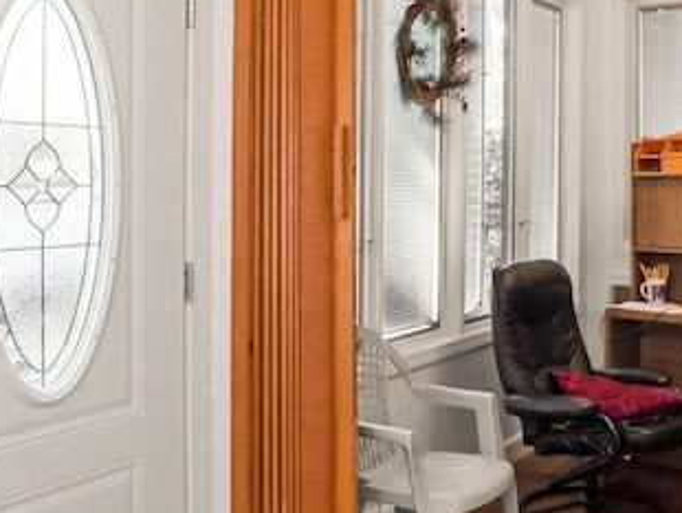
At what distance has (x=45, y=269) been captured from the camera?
227 centimetres

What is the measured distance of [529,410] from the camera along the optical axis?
11.2ft

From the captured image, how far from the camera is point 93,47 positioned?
2.31 metres

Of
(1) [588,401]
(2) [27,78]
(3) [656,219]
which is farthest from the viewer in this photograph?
(3) [656,219]

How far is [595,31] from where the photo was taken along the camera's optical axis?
4980 mm

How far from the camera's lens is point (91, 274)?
2373 mm

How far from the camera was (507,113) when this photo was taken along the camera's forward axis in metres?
4.45

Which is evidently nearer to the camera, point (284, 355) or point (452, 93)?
point (284, 355)

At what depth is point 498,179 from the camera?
14.6 feet

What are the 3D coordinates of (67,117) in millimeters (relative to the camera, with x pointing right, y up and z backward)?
(-679, 345, -2275)

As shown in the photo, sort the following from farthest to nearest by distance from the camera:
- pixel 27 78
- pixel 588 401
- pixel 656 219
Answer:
pixel 656 219
pixel 588 401
pixel 27 78

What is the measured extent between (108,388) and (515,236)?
8.46 feet

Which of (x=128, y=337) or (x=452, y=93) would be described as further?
(x=452, y=93)

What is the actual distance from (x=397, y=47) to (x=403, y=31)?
0.07 metres

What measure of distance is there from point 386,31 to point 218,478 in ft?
5.87

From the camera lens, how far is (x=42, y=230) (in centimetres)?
225

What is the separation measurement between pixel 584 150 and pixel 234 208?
2.89 m

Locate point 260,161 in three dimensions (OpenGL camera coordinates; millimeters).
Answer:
(-225, 267, -2577)

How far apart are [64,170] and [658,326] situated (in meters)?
3.22

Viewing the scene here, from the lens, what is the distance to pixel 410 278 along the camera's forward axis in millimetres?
3810

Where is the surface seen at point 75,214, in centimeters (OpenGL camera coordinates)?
(-67, 11, -232)

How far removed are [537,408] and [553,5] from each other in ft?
7.81
